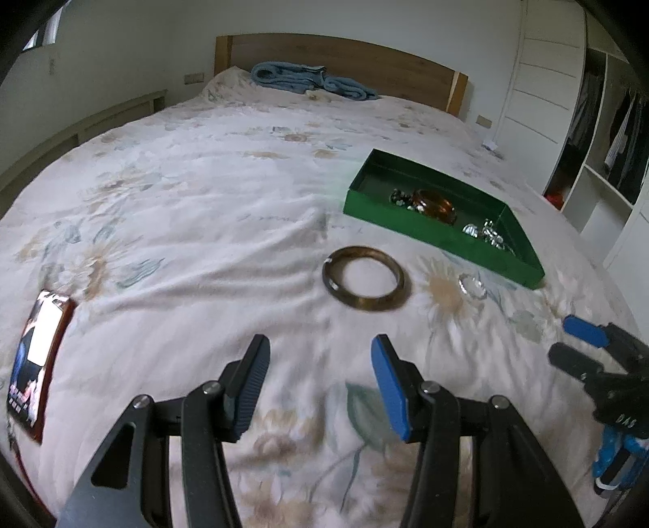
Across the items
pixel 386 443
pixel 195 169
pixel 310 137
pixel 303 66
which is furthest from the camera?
pixel 303 66

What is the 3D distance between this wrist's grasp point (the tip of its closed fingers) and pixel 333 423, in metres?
0.06

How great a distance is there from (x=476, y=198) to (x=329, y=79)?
4.050ft

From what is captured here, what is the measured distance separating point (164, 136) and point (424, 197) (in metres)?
0.66

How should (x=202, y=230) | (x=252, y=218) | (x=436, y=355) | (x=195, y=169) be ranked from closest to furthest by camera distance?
(x=436, y=355), (x=202, y=230), (x=252, y=218), (x=195, y=169)

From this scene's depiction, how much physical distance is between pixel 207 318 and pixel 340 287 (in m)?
0.11

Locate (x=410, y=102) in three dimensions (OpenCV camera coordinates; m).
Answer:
(0.563, -1.078, 1.236)

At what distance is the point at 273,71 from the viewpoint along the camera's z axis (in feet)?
3.42

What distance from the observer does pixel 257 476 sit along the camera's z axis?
108 mm

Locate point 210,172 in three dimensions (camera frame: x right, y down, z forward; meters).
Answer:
(-0.172, -0.157, 0.339)

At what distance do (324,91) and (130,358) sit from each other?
4.962 feet

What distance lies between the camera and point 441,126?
1.15 metres

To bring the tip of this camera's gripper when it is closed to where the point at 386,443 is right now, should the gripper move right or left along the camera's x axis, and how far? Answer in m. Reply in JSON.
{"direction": "right", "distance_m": 0.043}

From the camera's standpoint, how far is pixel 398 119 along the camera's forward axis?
3.499ft

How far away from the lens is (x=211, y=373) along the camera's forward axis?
14.7 cm

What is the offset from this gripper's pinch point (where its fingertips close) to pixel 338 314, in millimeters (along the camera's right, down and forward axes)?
(14, -2, 65)

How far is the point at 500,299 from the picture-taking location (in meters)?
0.23

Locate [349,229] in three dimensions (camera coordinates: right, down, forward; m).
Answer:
(0.032, -0.049, 0.275)

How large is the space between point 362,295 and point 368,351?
5.3 cm

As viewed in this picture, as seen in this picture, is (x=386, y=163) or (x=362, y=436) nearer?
(x=362, y=436)

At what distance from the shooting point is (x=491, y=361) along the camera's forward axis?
0.18 m

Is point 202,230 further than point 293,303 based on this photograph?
Yes

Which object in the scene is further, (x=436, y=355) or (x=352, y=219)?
(x=352, y=219)

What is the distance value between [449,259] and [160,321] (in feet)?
0.99

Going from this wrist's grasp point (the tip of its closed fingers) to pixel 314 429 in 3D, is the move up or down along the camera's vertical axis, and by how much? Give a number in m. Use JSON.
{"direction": "down", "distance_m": 0.063}

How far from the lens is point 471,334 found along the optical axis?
19.6cm

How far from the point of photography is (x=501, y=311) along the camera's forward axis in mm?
221
